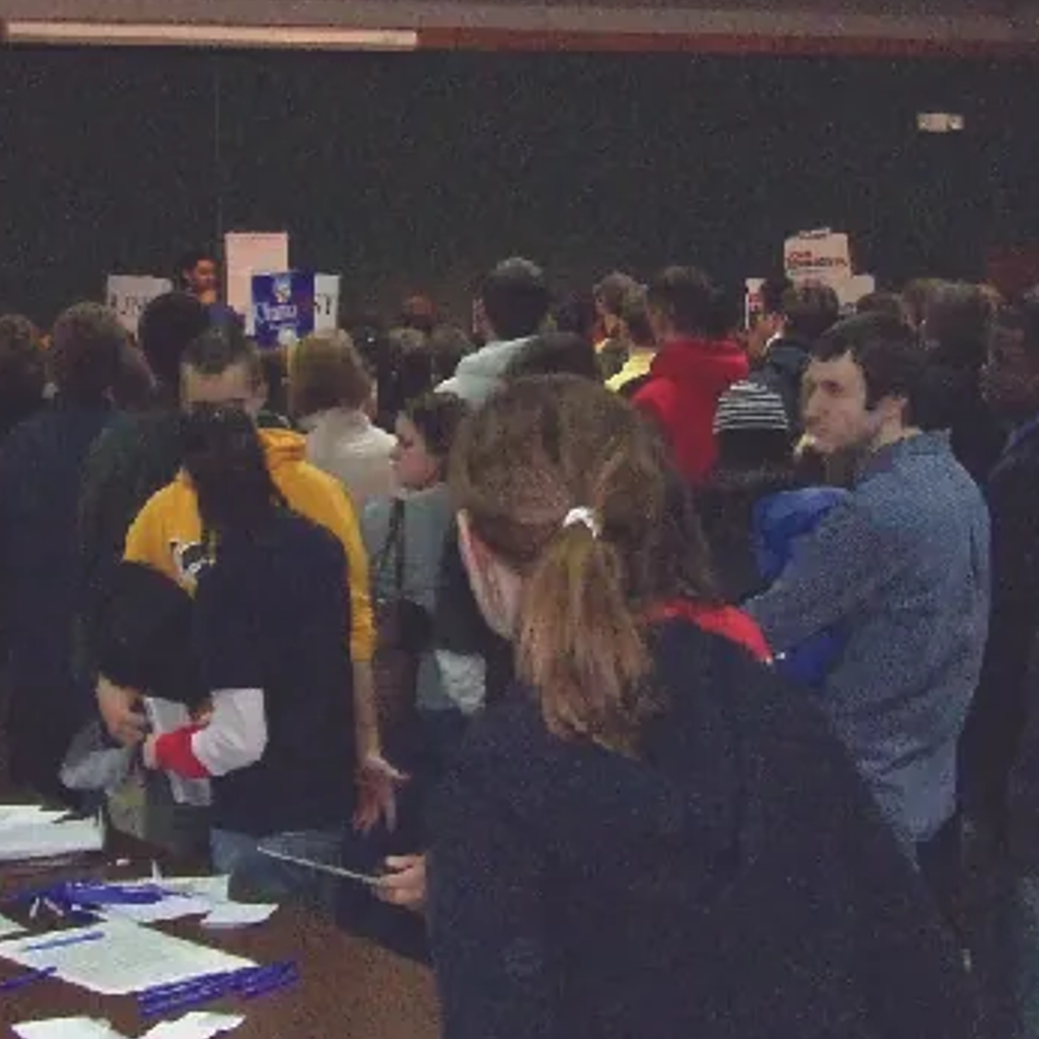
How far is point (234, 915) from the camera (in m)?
3.213
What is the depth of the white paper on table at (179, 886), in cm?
338.8
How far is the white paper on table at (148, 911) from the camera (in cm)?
325.8
